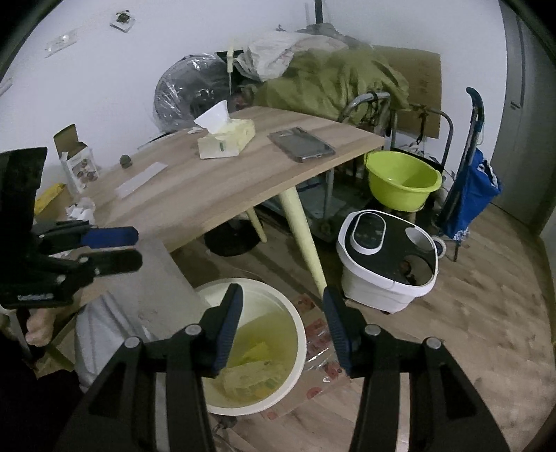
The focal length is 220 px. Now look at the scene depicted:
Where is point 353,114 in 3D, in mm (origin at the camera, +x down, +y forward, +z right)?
(-387, 632, 258)

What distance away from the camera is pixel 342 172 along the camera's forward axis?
4.964 feet

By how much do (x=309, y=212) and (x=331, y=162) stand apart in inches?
30.58

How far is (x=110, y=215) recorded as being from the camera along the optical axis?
12.85 inches

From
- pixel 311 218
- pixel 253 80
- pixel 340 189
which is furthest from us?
pixel 340 189

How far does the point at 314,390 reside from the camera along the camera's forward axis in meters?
0.443

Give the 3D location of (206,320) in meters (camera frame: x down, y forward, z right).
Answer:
(0.042, 0.086, -0.032)

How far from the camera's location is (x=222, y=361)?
7.1 centimetres

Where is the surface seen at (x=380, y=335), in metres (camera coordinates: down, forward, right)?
(0.043, 0.070, 0.041)

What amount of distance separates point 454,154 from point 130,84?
213.8cm

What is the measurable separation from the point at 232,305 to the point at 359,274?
0.631 metres

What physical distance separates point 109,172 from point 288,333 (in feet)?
2.339

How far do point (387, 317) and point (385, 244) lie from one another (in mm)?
377

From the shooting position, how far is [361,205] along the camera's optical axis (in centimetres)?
119.6

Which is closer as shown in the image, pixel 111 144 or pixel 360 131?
pixel 360 131

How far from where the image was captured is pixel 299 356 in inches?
9.91

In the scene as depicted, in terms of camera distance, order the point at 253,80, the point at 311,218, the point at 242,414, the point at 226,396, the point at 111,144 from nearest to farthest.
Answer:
the point at 242,414 < the point at 226,396 < the point at 111,144 < the point at 253,80 < the point at 311,218

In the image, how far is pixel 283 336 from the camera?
1.151 feet

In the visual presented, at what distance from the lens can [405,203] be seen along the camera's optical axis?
32.88 inches

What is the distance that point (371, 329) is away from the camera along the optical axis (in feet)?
0.242

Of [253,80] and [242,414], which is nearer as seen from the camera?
[242,414]

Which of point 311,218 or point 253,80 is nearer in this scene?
point 253,80

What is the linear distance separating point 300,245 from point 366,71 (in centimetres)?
72.9
